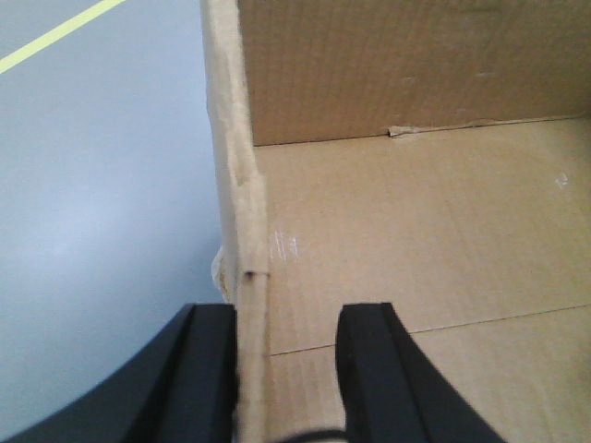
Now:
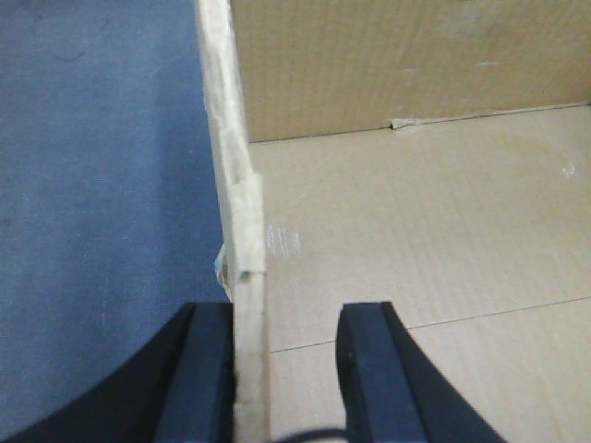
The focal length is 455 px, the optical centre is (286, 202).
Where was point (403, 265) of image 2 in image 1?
[399, 270]
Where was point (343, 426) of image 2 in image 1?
[341, 428]
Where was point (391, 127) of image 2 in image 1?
[388, 135]
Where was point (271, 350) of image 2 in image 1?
[270, 352]
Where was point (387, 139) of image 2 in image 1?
[384, 146]
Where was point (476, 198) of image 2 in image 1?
[472, 206]
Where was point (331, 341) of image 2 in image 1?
[328, 346]
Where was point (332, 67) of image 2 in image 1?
[334, 74]
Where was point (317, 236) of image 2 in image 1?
[315, 241]
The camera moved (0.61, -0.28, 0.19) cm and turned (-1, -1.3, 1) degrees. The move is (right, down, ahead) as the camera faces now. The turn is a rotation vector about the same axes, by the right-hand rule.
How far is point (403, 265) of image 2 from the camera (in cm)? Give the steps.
Same point in image 1: (399, 270)
Lens distortion: small
Corrected for the turn = (399, 270) rotated by (1, 1.3, -1) degrees = (411, 260)
Parallax in x = 411 − 403 = 8 px, too small to triangulate
Estimated depth ≈ 29.9 cm
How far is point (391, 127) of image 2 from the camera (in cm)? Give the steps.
Same point in image 1: (388, 135)
Lens distortion: small
Corrected for the turn = (388, 135) rotated by (1, 1.3, -1) degrees = (398, 125)
Parallax in x = 398 − 391 = 7 px, too small to triangulate
Estimated depth ≈ 35.1 cm
